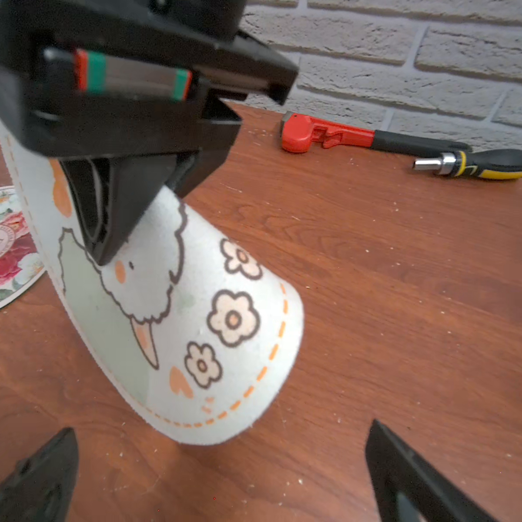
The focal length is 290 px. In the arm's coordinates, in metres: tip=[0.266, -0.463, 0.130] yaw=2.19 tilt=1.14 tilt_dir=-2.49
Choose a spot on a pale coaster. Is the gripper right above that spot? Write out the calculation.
Pale coaster: pixel (220, 326)
Spot straight below the gripper: (229, 444)
Error right in the picture ≈ 0.000 m
Error up in the picture ≈ 0.027 m
Picture right, in the arm's axes = (cos(yaw), sin(yaw)) = (cos(2.19), sin(2.19)) = (-0.580, 0.814)
Picture up, in the arm's axes = (-sin(yaw), cos(yaw)) = (-0.814, -0.580)
Move = error right · picture right + error up · picture up = 0.000 · (-0.580, 0.814) + 0.027 · (-0.814, -0.580) = (-0.022, -0.016) m
Target = tip + move = (0.266, -0.463) + (-0.022, -0.016) = (0.244, -0.479) m
Distance to move = √((-0.022)² + (-0.016)²) = 0.027 m
Lined up (within 0.02 m)? 0.027 ≥ 0.02, so no
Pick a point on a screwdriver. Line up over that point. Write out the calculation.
Screwdriver: pixel (477, 163)
Spot straight below the gripper: (229, 444)
Error right in the picture ≈ 0.265 m
Error up in the picture ≈ 0.255 m
Picture right, in the arm's axes = (cos(yaw), sin(yaw)) = (cos(2.19), sin(2.19)) = (-0.580, 0.814)
Picture up, in the arm's axes = (-sin(yaw), cos(yaw)) = (-0.814, -0.580)
Move = error right · picture right + error up · picture up = 0.265 · (-0.580, 0.814) + 0.255 · (-0.814, -0.580) = (-0.361, 0.068) m
Target = tip + move = (0.266, -0.463) + (-0.361, 0.068) = (-0.095, -0.395) m
Distance to move = √((-0.361)² + 0.068²) = 0.367 m
Lined up before the move (within 0.02 m)? 0.367 ≥ 0.02, so no
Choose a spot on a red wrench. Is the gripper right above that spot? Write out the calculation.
Red wrench: pixel (323, 136)
Spot straight below the gripper: (229, 444)
Error right in the picture ≈ 0.120 m
Error up in the picture ≈ 0.330 m
Picture right, in the arm's axes = (cos(yaw), sin(yaw)) = (cos(2.19), sin(2.19)) = (-0.580, 0.814)
Picture up, in the arm's axes = (-sin(yaw), cos(yaw)) = (-0.814, -0.580)
Move = error right · picture right + error up · picture up = 0.120 · (-0.580, 0.814) + 0.330 · (-0.814, -0.580) = (-0.338, -0.094) m
Target = tip + move = (0.266, -0.463) + (-0.338, -0.094) = (-0.072, -0.557) m
Distance to move = √((-0.338)² + (-0.094)²) = 0.351 m
Lined up (within 0.02 m)? 0.351 ≥ 0.02, so no
